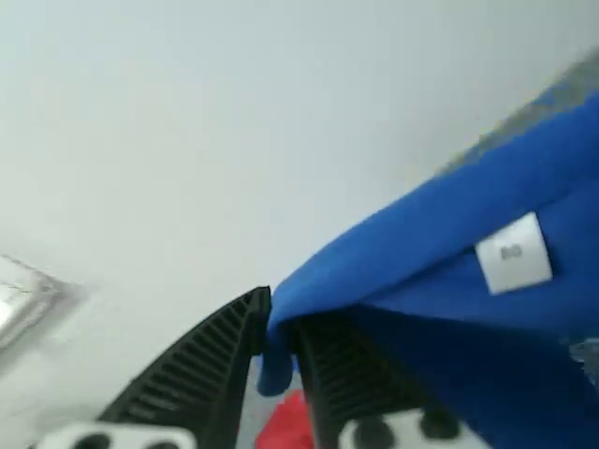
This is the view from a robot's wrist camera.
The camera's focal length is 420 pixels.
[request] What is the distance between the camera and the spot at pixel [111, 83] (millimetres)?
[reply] 465 mm
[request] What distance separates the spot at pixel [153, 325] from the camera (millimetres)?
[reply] 612 mm
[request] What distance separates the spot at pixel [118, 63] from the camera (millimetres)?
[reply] 459 mm
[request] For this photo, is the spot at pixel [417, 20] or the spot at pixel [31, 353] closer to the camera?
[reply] The spot at pixel [417, 20]
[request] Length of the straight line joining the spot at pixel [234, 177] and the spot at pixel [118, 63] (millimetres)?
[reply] 178 mm
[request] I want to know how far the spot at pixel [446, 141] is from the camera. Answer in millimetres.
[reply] 584 mm
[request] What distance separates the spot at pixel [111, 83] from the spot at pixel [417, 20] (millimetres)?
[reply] 359 mm
